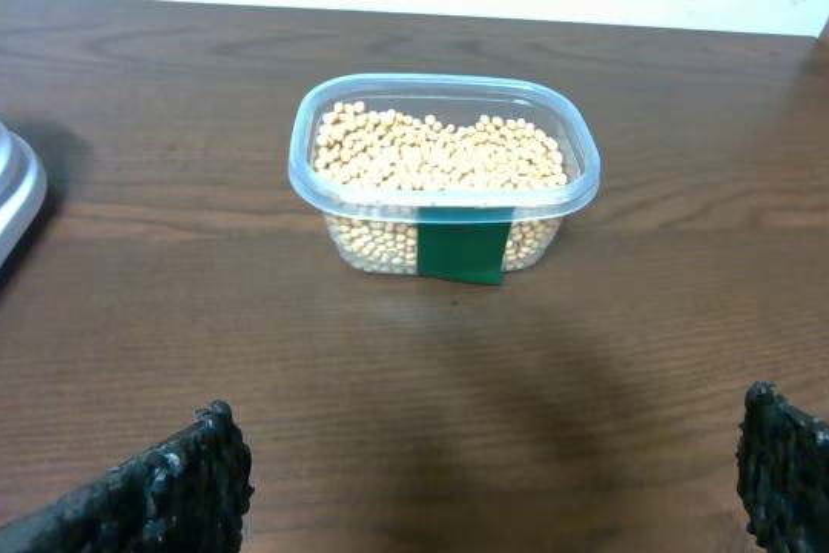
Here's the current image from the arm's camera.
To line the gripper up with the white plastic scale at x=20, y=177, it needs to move 25.9 cm left.
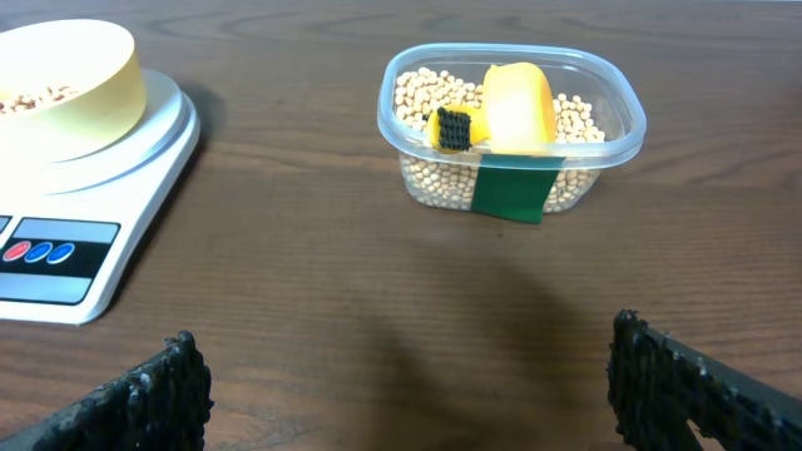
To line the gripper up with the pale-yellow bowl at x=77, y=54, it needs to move 24.3 cm left.
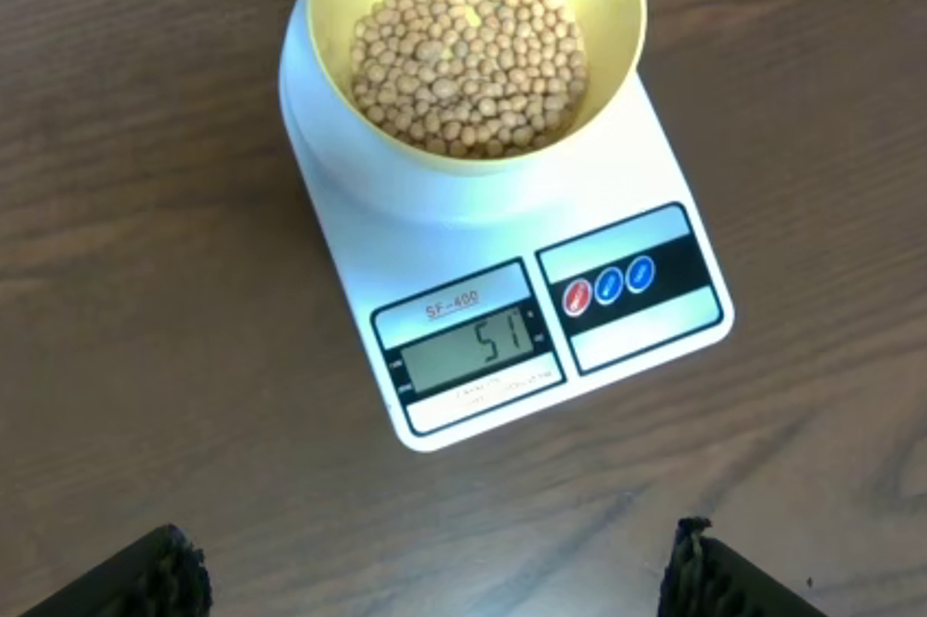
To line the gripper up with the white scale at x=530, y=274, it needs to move 3.7 cm right.
